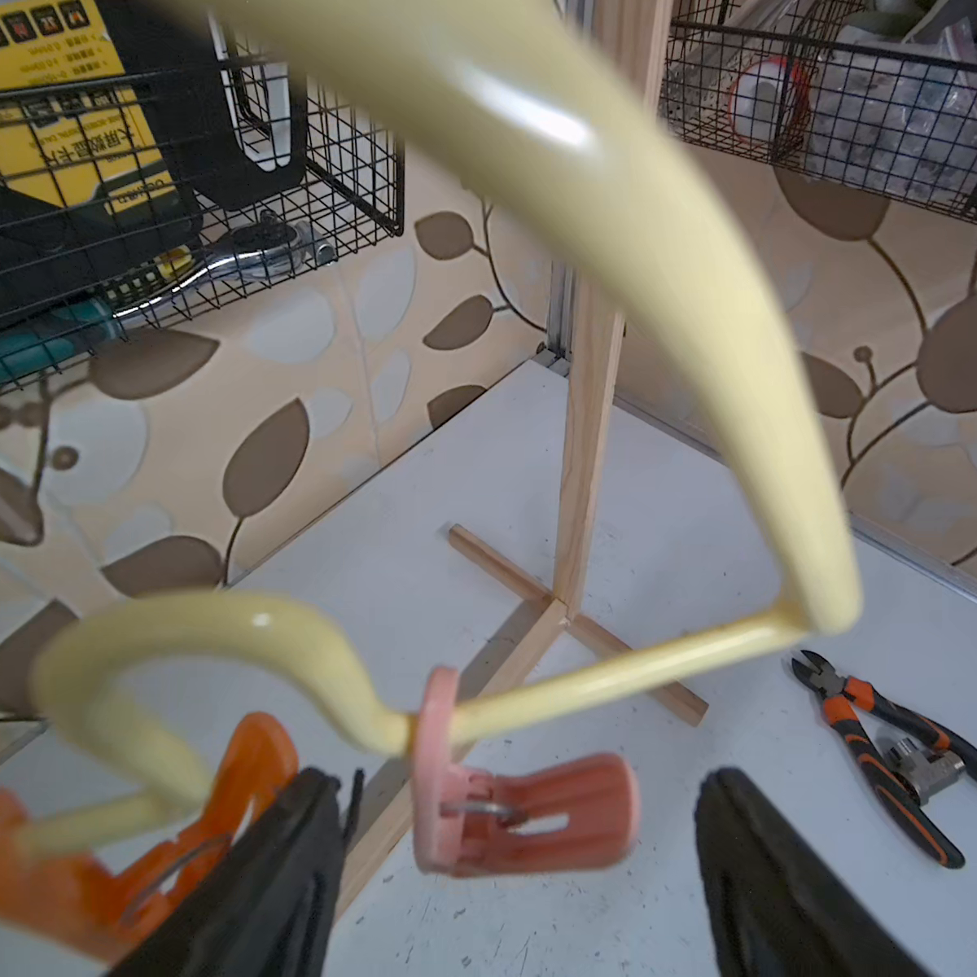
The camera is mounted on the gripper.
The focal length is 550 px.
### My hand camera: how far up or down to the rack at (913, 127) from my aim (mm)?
119mm up.

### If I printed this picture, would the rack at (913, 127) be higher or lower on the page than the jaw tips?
Higher.

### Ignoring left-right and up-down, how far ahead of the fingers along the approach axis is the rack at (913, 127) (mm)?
297mm.

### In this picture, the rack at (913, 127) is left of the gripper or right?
Right.

